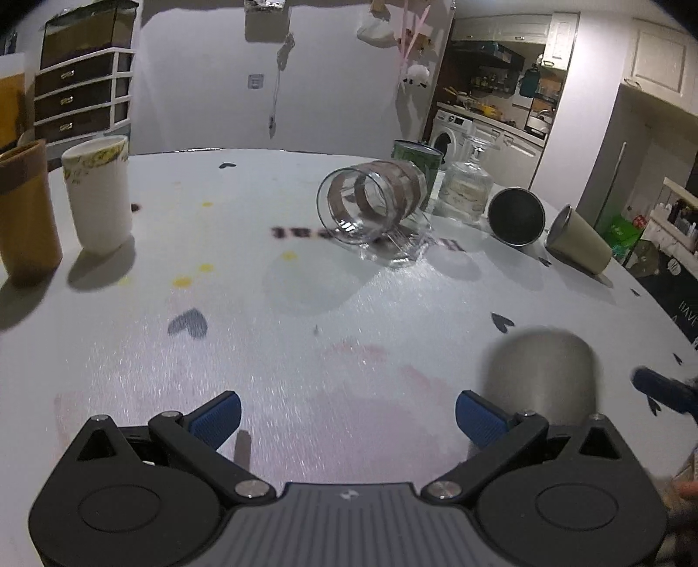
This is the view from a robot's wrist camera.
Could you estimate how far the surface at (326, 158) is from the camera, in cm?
55.0 centimeters
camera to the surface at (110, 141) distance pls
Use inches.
7.7 inches
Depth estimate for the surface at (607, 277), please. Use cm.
42.3 centimeters
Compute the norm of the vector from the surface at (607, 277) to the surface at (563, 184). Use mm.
1524 millimeters
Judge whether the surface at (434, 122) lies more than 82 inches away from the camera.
Yes
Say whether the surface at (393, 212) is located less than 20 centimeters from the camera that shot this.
No
